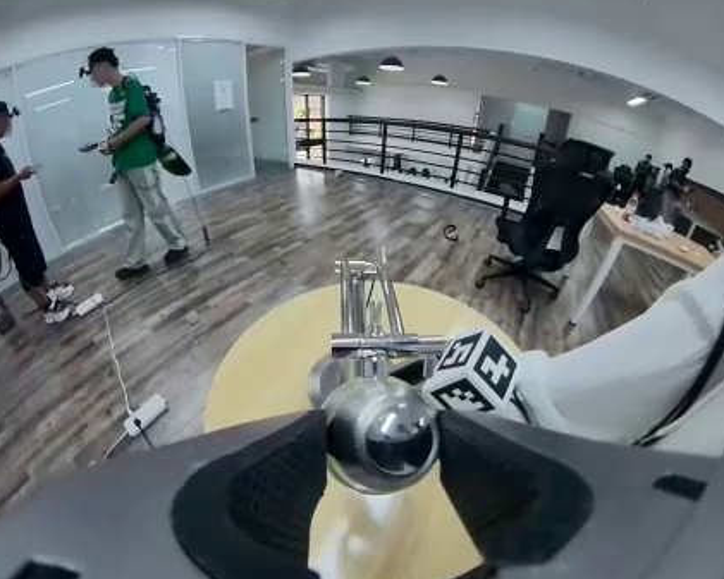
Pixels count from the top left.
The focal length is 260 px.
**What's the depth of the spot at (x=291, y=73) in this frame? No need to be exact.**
13 feet

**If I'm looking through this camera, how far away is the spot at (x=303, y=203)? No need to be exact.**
11 feet

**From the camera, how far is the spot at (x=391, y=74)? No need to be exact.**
16 feet

